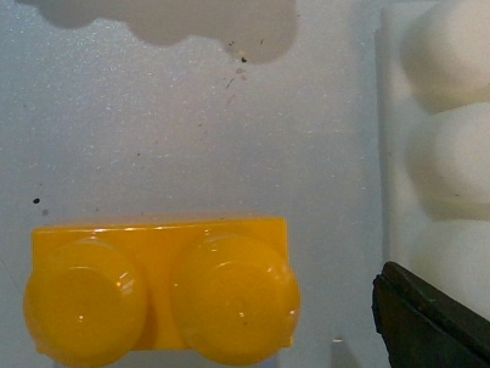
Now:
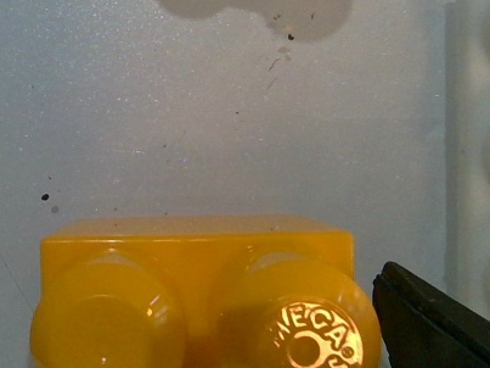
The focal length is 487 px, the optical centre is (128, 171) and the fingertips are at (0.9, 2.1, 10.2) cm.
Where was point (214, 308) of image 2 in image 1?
[172, 281]
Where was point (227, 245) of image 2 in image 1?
[185, 231]
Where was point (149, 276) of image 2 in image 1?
[119, 255]
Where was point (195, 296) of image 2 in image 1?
[157, 273]
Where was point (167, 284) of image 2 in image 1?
[135, 263]
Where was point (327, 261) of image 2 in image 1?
[264, 242]
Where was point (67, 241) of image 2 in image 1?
[53, 232]
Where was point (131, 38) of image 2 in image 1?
[109, 63]
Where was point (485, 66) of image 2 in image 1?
[404, 82]
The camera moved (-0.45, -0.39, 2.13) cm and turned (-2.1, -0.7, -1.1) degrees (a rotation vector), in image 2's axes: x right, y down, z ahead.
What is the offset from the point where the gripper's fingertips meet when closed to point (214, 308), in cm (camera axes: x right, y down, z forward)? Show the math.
In image 1: (172, 281)
Lens distortion: small
With the camera's turn undone = (172, 281) rotated by (2.1, 0.7, 1.1) degrees = (176, 263)
Shift in y = 263 - 308 = -45 px
Pixels from centre = 263 - 171 = 92 px
Depth = (focal length × move down - pixels from centre × move ahead) / shift = (487 × (-0.39) - 92 × 2.13) / (-45) = (-189.93 - 195.96) / (-45) = -385.89 / (-45) = 8.6 cm
Right of the camera = (x - centre x) × depth / focal length = (214 - 128) × 8.6 / 487 = 1.5 cm
Down from the camera = (y - centre y) × depth / focal length = (308 - 171) × 8.6 / 487 = 2.4 cm
From the fingertips = (right, down, depth) - fingertips = (1.5, 2.4, 8.6) - (0.9, 2.1, 10.2) = (0.6, 0.3, -1.6) cm
Between the fingers? yes
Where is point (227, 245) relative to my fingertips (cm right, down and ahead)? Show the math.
In image 1: (185, 231)
Lens distortion: small
With the camera's turn undone = (185, 231) rotated by (2.1, 0.7, 1.1) degrees = (190, 214)
Shift in x = 190 - 227 = -37 px
Pixels from centre = 190 - 128 = 62 px
Depth = (focal length × move right - pixels from centre × move ahead) / shift = (487 × (-0.45) - 62 × 2.13) / (-37) = (-219.15 - 132.06) / (-37) = -351.21 / (-37) = 9.5 cm
Right of the camera = (x - centre x) × depth / focal length = (227 - 128) × 9.5 / 487 = 1.9 cm
Down from the camera = (y - centre y) × depth / focal length = (245 - 171) × 9.5 / 487 = 1.4 cm
From the fingertips = (right, down, depth) - fingertips = (1.9, 1.4, 9.5) - (0.9, 2.1, 10.2) = (1.0, -0.7, -0.7) cm
Between the fingers? yes
